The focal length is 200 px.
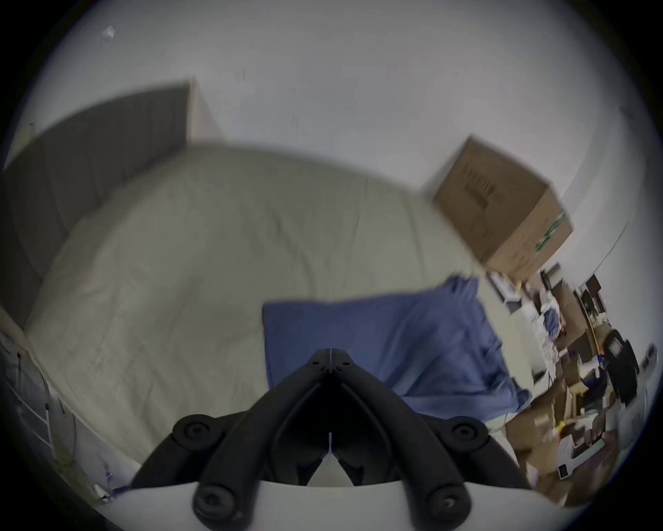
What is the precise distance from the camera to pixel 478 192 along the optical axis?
76.6 centimetres

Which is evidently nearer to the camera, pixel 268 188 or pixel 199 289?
pixel 199 289

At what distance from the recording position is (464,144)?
827mm

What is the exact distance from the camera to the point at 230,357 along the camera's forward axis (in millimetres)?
230

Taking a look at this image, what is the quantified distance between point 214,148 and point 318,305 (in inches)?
29.38

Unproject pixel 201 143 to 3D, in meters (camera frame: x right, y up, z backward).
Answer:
(-0.566, 0.534, -0.618)

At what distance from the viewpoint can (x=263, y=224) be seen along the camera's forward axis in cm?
40.3

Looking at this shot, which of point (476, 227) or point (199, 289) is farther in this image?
point (476, 227)

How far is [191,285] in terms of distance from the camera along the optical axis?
10.64 inches

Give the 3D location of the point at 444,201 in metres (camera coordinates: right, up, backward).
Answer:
(0.681, 0.391, -1.022)

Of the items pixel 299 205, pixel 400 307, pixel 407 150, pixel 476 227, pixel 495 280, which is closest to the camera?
pixel 400 307

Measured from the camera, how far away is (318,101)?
71.7cm

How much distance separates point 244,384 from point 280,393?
204 mm

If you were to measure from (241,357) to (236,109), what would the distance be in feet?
3.552

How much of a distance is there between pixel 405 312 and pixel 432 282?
0.496 ft

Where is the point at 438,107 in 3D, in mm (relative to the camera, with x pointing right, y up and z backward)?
(549, 818, -689)

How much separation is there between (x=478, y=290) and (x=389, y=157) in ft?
2.685

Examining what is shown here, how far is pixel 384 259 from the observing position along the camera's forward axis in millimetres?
446

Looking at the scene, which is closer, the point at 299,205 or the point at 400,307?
the point at 400,307

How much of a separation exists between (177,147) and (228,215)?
0.600 metres

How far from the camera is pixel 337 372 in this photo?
8.5 centimetres

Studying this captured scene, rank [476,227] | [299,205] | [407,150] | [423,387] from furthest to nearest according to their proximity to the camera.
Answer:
1. [407,150]
2. [476,227]
3. [299,205]
4. [423,387]

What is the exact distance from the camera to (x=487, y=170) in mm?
703
